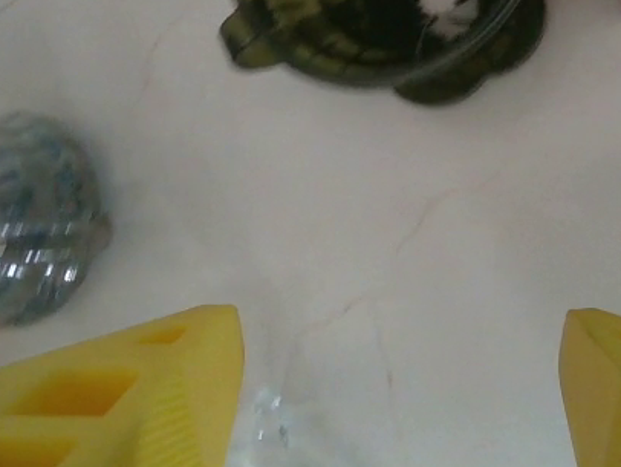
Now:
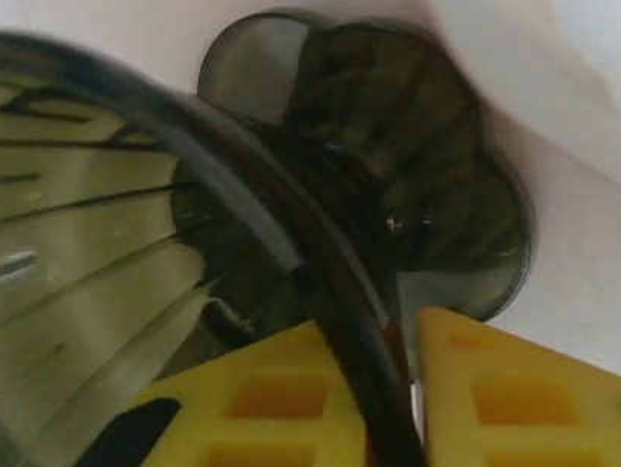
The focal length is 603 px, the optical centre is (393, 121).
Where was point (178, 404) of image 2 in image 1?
on the gripper
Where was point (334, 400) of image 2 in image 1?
on the gripper
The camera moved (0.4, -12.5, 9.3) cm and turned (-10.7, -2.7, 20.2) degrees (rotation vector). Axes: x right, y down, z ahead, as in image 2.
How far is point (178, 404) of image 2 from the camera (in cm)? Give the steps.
Match in image 1: it moves with the camera, so can't triangulate
Depth by eye ≈ 6.2 cm
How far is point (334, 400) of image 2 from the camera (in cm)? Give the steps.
Match in image 1: it moves with the camera, so can't triangulate
Depth by eye ≈ 6.4 cm
